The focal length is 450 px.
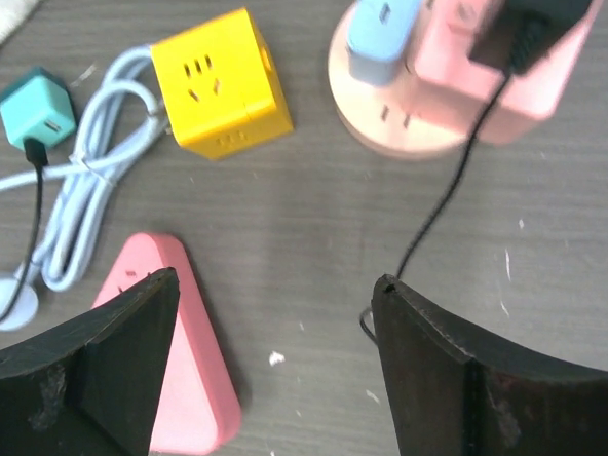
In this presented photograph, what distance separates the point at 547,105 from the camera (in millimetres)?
183

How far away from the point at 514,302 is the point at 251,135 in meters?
0.184

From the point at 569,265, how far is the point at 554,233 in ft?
0.066

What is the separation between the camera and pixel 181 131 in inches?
9.32

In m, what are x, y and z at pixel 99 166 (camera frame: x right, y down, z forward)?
(-0.131, -0.039, 0.278)

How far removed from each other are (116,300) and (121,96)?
0.738 feet

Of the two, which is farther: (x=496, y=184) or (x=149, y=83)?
(x=149, y=83)

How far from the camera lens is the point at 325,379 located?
28.2 cm

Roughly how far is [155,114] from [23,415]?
23.5 cm

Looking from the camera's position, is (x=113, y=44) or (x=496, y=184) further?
(x=113, y=44)

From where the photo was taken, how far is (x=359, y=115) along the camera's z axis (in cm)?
25.3

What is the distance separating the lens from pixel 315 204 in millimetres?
285

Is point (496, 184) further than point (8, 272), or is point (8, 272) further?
point (8, 272)

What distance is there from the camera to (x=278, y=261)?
0.288 meters

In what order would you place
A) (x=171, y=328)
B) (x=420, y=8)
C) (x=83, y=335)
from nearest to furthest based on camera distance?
(x=83, y=335) → (x=171, y=328) → (x=420, y=8)

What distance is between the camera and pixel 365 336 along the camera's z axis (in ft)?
0.915

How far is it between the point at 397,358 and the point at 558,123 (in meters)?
0.213

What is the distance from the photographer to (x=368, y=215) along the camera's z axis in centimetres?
28.0

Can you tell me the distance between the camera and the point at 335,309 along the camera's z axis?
0.925 ft

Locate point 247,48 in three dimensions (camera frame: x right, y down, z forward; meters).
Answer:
(-0.030, -0.094, 0.232)

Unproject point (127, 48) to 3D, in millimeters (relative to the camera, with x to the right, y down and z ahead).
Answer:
(-124, -126, 307)

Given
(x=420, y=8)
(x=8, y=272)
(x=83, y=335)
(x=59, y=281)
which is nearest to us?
(x=83, y=335)
